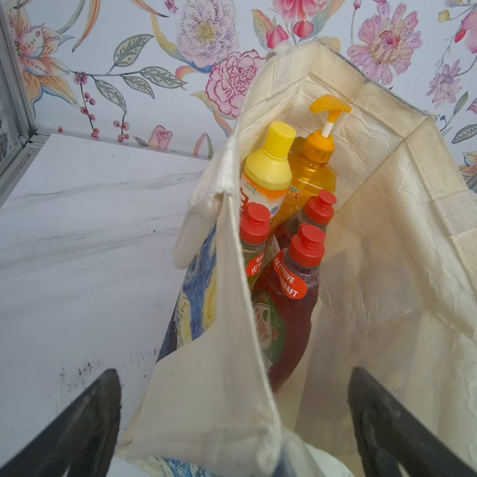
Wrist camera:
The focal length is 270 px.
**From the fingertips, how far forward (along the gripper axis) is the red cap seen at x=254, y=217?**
144 mm

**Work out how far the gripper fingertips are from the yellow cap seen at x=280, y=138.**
217 mm

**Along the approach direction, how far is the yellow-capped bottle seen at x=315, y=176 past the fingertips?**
252 mm

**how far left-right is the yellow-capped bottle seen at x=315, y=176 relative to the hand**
right: 95 mm

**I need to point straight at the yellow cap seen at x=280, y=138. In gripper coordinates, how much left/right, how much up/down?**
right: 43 mm, then up: 47 mm

